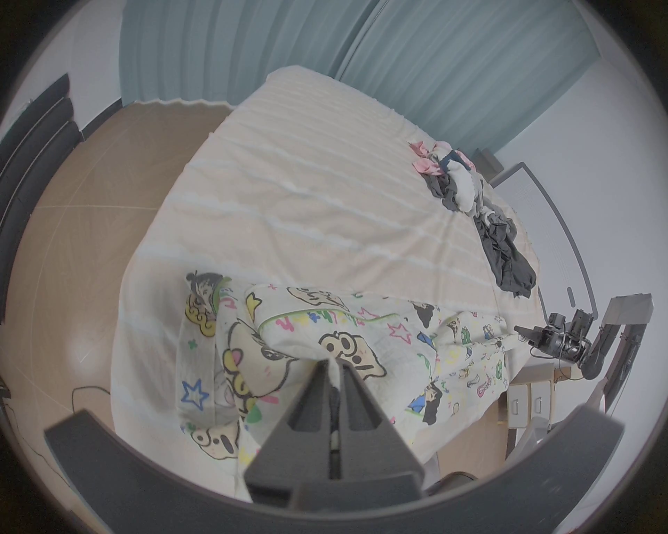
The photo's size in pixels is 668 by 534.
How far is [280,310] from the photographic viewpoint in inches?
4.38

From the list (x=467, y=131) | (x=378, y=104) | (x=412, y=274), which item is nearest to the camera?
(x=412, y=274)

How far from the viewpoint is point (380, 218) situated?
0.310m

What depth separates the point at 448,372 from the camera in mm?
200

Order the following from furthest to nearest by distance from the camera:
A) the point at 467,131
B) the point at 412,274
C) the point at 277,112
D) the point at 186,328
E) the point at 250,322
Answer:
the point at 467,131 → the point at 277,112 → the point at 412,274 → the point at 186,328 → the point at 250,322

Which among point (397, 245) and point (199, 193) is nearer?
point (199, 193)

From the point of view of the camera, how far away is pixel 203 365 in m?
0.124

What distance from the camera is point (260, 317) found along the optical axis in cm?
10.5

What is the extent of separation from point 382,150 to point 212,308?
555 millimetres

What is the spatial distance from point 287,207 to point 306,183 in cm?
6.7

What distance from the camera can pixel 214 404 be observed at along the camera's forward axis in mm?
113

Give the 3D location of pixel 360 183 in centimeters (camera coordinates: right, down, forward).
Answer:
(5.2, -16.3, 33.1)

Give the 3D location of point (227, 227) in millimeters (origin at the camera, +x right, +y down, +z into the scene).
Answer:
(-122, -45, 185)

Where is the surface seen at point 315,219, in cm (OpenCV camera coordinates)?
(-2.6, -6.6, 24.4)

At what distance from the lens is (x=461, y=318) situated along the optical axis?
0.276 m

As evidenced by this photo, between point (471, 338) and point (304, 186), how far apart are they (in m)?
0.403

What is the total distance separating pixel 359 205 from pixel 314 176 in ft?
0.301

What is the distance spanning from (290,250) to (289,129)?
30.2cm

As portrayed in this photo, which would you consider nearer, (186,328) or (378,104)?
(186,328)

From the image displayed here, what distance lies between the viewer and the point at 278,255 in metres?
0.198

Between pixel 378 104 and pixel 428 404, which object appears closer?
pixel 428 404

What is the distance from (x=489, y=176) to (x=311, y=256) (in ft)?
7.069

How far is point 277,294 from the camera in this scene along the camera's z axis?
0.409 feet
